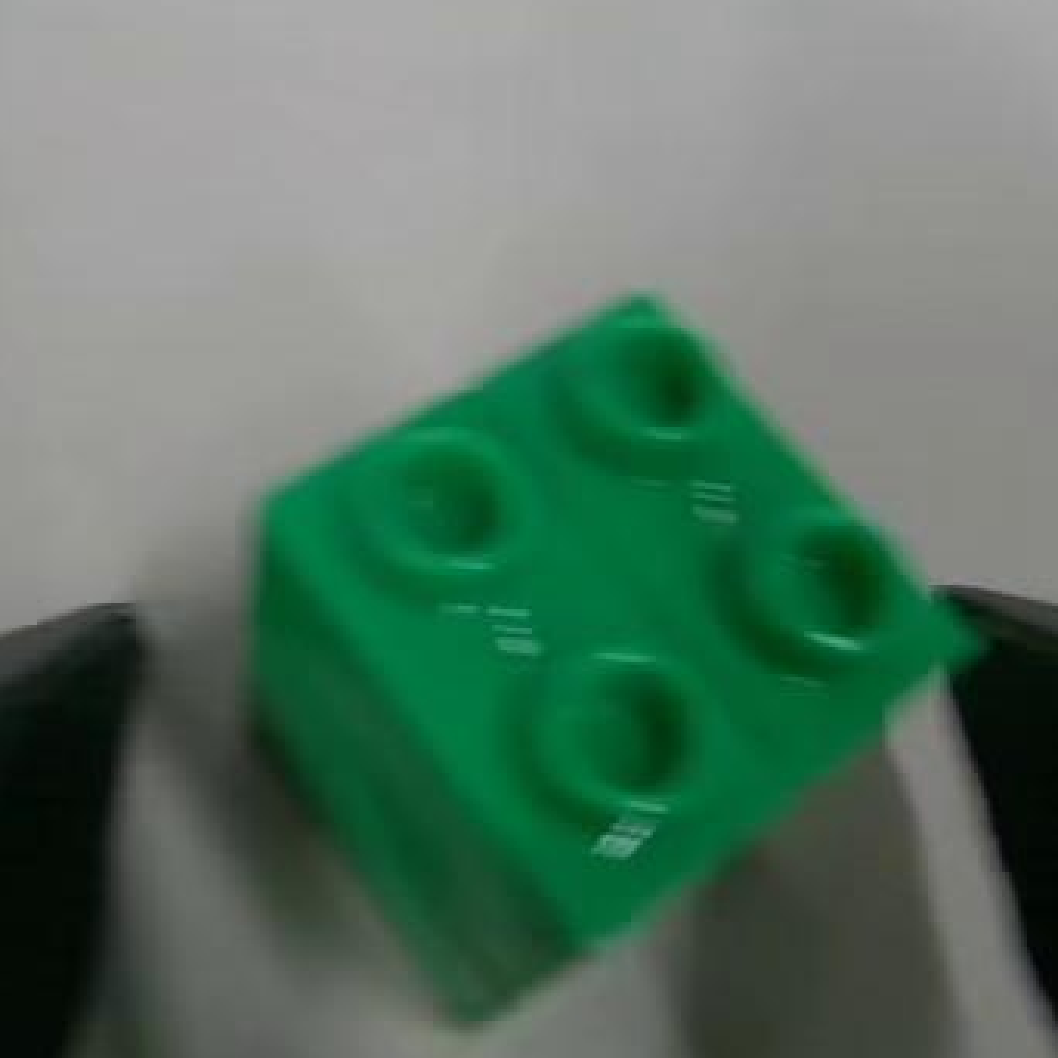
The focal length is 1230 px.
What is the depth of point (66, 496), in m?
0.111
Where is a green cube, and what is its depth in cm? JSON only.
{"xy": [573, 623], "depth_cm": 7.9}
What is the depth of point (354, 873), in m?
0.098
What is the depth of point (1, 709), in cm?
7.7
